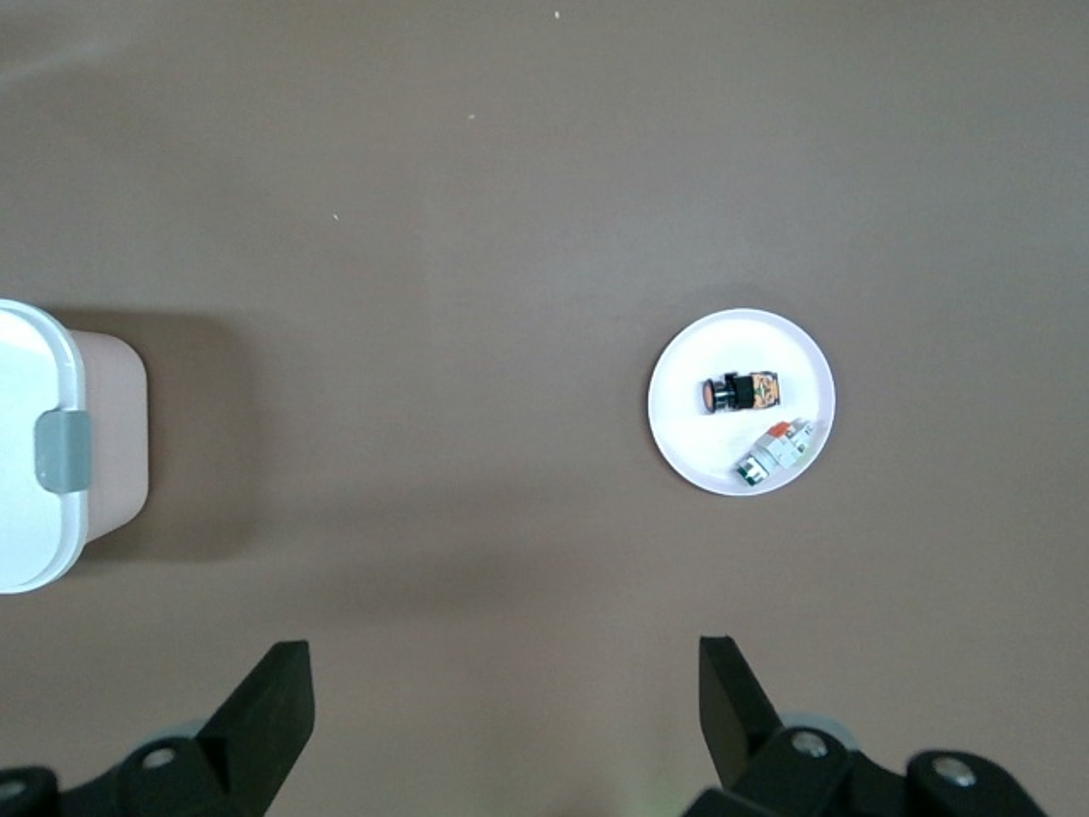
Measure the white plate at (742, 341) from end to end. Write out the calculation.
Real size ~ 18.5 cm
Edge pixels: (741, 310), (741, 496)
Size in pixels = 496 - 310 = 186 px
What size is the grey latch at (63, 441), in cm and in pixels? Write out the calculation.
Real size ~ 6.5 cm
Edge pixels: (63, 411), (63, 492)
Size in pixels = 492 - 411 = 81 px
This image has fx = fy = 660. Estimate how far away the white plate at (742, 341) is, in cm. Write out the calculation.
Distance = focal length * real size / size in pixels = 660 * 18.5 / 186 = 65.6 cm
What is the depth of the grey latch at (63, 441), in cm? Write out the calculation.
Distance = focal length * real size / size in pixels = 660 * 6.5 / 81 = 53.0 cm
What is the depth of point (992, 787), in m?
0.091
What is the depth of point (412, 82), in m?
0.647
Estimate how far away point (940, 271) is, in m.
0.656
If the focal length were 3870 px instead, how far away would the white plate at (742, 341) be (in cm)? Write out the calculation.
Distance = focal length * real size / size in pixels = 3870 * 18.5 / 186 = 384.9 cm
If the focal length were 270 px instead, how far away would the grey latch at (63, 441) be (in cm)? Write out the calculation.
Distance = focal length * real size / size in pixels = 270 * 6.5 / 81 = 21.7 cm
